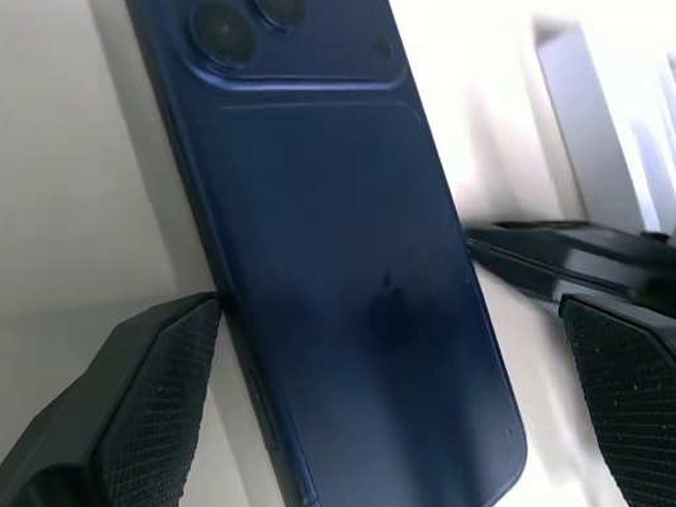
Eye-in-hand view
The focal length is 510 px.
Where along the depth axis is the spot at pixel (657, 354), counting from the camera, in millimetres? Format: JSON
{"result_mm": 70}
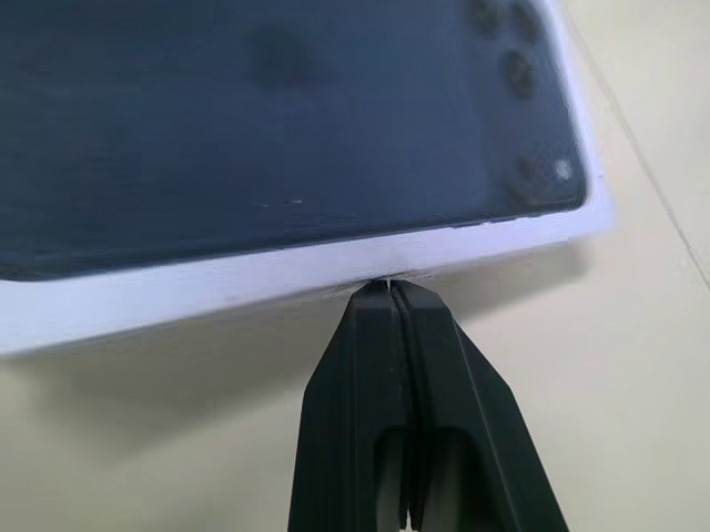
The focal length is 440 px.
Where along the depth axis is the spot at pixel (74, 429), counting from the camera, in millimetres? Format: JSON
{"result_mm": 98}
